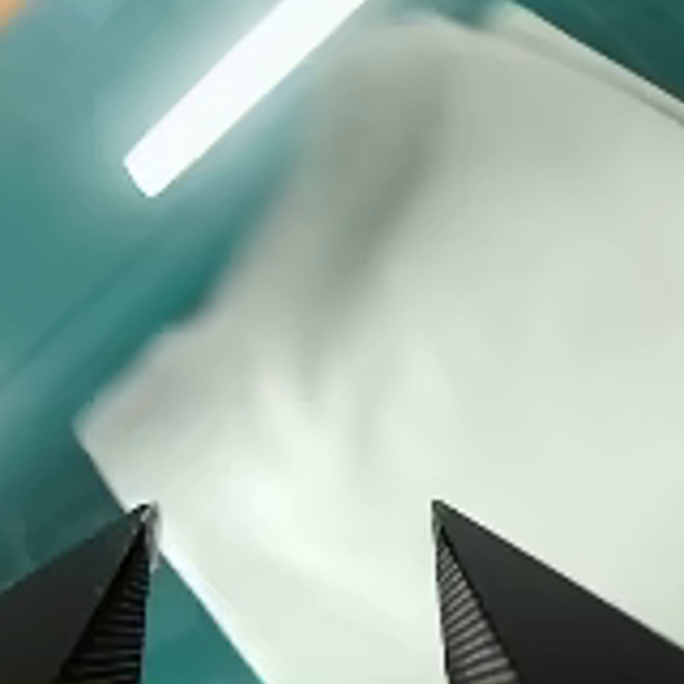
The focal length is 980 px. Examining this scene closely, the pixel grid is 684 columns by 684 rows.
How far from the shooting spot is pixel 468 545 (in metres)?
0.16

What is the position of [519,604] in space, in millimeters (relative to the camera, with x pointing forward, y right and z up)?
(135, 24, -36)

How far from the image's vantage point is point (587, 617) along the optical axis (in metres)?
0.13

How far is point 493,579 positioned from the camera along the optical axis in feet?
0.47

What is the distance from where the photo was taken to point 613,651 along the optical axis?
11.9cm

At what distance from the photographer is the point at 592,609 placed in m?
0.13

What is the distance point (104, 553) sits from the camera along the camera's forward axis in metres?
0.14

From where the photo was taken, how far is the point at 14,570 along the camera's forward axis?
12.79 inches

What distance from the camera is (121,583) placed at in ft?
0.45

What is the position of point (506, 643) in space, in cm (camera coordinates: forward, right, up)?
(13.5, 2.2, -4.1)

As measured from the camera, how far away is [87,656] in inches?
4.86
